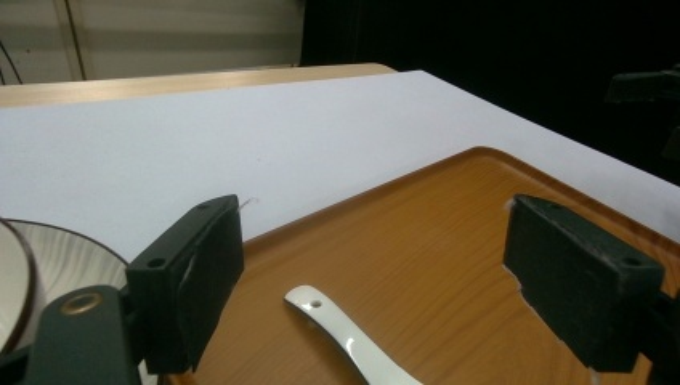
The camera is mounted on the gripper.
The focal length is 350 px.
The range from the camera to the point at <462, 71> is 124.3 cm.
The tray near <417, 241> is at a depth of 24.9 cm.
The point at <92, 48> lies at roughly 116.0 cm from the camera.
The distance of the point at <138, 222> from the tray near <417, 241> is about 18.3 cm.
